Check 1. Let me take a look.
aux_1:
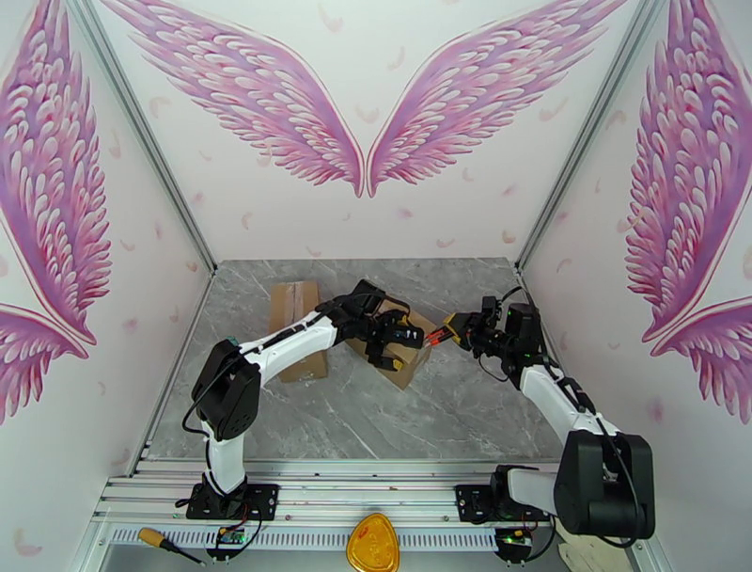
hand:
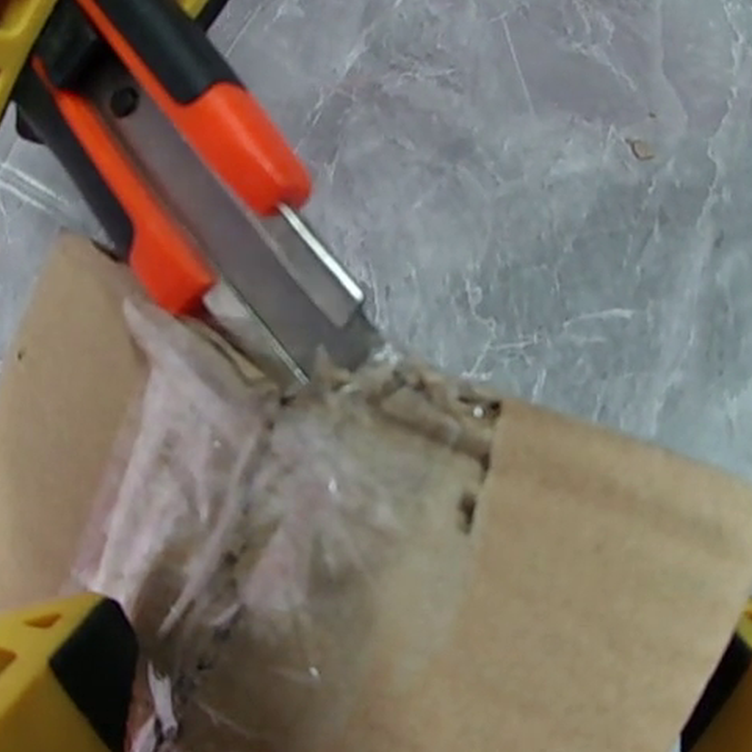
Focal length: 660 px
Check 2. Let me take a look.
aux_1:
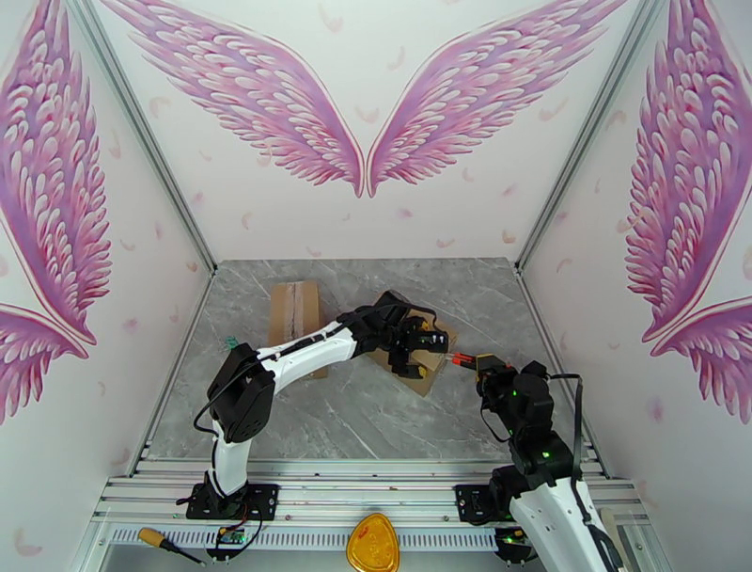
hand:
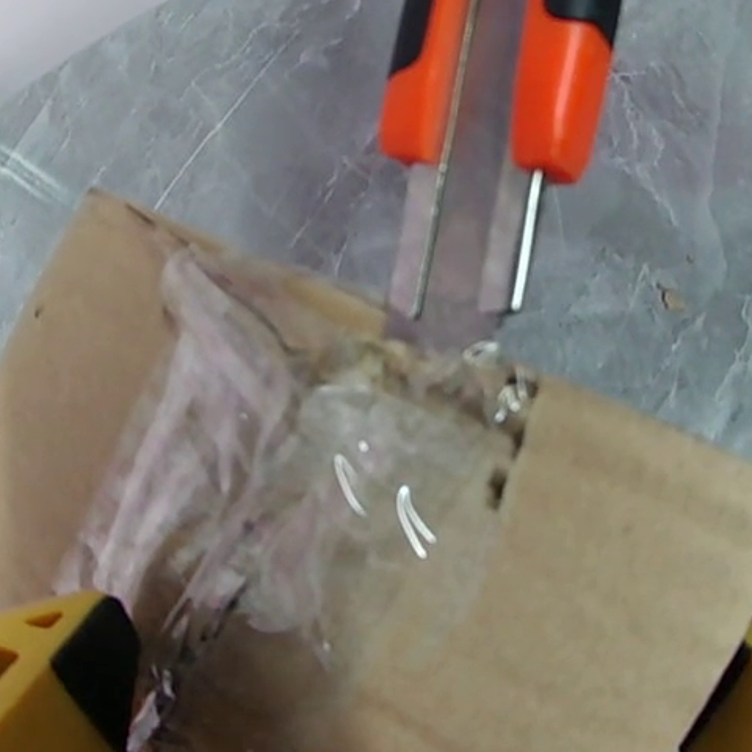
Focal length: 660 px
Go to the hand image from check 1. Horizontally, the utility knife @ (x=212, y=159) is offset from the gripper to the left.
